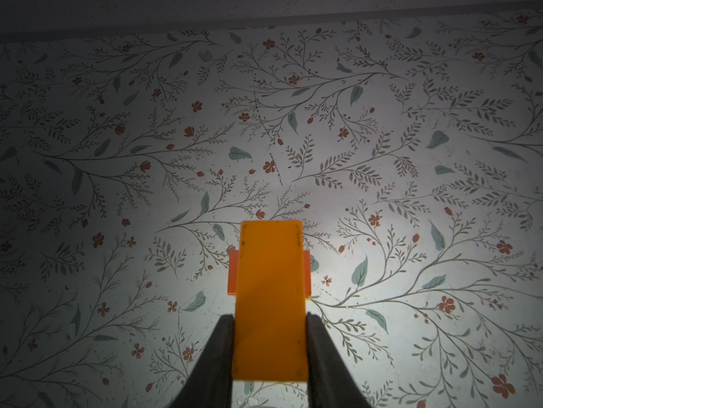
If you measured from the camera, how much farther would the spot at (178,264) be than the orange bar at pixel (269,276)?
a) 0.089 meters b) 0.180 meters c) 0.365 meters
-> b)
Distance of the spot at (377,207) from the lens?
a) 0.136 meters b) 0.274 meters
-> b)
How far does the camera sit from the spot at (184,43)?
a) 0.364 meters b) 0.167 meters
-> a)
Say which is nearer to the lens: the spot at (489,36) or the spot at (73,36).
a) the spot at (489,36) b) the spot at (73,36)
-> a)
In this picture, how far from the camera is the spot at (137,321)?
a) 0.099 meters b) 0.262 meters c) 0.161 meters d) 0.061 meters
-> b)
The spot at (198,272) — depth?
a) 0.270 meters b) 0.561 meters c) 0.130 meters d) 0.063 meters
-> a)
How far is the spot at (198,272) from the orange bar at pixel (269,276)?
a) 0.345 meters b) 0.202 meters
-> b)
